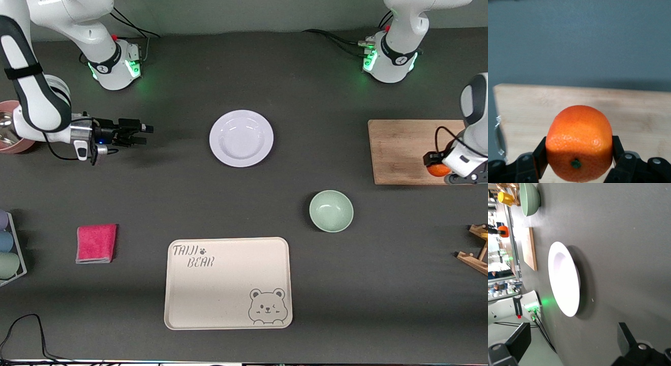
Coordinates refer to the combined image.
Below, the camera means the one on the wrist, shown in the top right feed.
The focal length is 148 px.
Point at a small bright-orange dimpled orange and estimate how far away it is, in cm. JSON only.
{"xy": [579, 143], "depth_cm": 11.8}
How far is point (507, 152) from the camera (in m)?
0.303
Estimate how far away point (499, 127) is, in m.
0.297
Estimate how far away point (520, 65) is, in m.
0.257
